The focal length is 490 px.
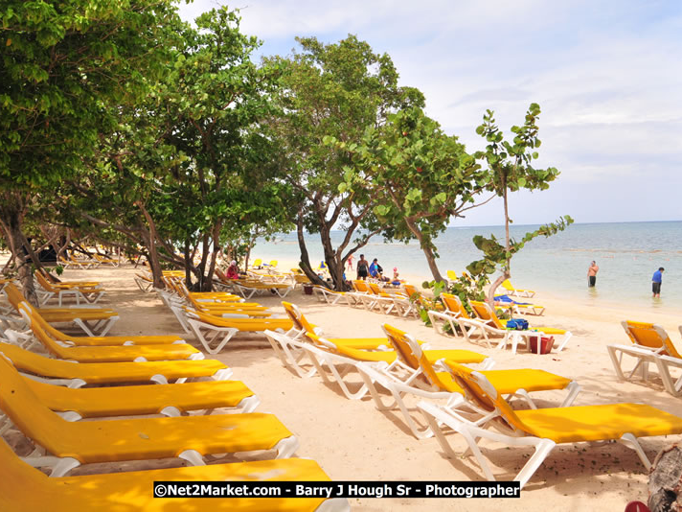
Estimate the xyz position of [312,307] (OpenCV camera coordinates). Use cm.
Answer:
(-84, 151, 1460)

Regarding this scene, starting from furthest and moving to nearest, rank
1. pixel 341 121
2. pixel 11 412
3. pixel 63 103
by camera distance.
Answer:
pixel 341 121 > pixel 63 103 > pixel 11 412

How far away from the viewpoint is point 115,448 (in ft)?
9.96

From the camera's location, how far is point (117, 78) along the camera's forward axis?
7.22 m

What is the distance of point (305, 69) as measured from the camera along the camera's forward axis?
57.2ft

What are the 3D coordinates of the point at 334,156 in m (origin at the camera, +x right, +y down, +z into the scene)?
(-0.22, -3.44, 17.14)

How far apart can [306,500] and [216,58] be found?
554 inches

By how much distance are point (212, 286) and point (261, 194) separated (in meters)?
4.42

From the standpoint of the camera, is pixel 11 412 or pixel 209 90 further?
pixel 209 90

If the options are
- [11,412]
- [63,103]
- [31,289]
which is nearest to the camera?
[11,412]

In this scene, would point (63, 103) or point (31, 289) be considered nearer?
point (63, 103)

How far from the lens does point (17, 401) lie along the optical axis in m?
3.19

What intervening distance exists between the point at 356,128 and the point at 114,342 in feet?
39.5

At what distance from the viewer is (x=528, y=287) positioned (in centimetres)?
2971

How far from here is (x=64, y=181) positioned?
13929 millimetres

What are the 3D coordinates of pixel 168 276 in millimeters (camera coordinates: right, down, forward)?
(-6581, 780, 18643)

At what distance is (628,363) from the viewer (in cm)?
785

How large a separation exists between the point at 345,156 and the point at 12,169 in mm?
9044

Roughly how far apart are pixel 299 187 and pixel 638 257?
4959 cm

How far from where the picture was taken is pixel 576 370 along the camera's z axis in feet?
24.1

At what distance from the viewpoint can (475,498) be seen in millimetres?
3492

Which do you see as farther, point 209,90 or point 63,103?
point 209,90

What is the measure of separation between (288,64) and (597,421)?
17.2m
